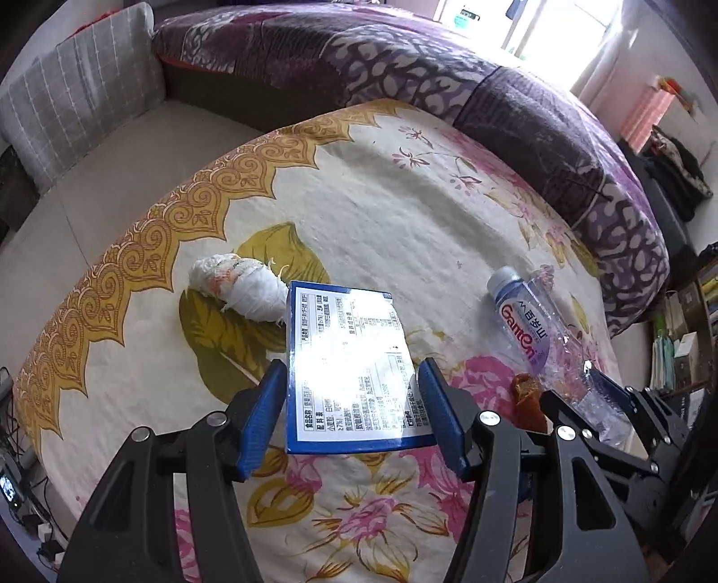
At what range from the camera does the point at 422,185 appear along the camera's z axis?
263mm

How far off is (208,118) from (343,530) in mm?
1043

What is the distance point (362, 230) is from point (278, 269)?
0.262 ft

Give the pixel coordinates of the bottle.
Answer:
[534,332]

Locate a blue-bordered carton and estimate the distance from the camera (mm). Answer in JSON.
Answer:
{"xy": [348, 359], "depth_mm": 113}

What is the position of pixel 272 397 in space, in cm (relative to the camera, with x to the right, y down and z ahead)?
(-2.9, 3.6, 9.2)

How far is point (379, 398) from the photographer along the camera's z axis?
105 millimetres

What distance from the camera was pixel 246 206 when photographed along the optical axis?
0.23 m

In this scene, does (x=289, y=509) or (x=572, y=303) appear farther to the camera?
(x=572, y=303)

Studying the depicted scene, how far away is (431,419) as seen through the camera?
0.307ft

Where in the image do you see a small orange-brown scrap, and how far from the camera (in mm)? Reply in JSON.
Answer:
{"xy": [527, 395], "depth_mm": 184}

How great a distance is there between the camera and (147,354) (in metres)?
0.16

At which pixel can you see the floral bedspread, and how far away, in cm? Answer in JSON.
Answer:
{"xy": [404, 202], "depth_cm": 25.7}

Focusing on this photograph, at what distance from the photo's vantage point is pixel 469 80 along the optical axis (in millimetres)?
315

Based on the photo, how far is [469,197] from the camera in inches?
10.51

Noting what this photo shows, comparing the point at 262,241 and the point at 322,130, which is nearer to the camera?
the point at 262,241

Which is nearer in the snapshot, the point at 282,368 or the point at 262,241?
the point at 282,368

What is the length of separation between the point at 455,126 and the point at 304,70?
0.32 metres

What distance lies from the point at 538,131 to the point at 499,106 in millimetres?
73

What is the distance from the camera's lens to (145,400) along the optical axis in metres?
0.15

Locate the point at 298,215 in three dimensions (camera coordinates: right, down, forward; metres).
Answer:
(-0.048, -0.072, 0.230)
